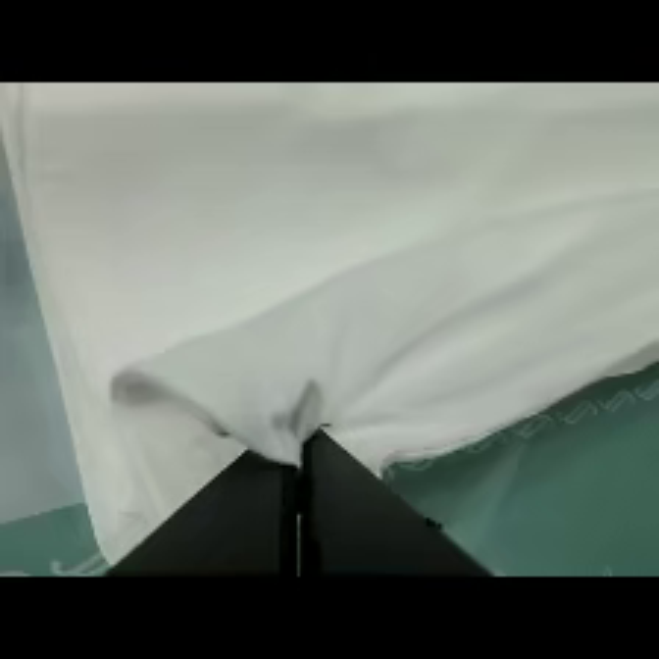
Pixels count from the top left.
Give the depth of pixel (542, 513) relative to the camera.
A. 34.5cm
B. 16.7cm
A
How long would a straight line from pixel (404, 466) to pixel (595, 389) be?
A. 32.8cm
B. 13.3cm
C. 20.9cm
B
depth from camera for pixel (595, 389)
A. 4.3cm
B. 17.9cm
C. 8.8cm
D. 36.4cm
D
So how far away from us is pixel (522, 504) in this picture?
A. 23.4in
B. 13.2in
B
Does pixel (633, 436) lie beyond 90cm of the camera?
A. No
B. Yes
A
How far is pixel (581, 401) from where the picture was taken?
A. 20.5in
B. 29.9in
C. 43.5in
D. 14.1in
D
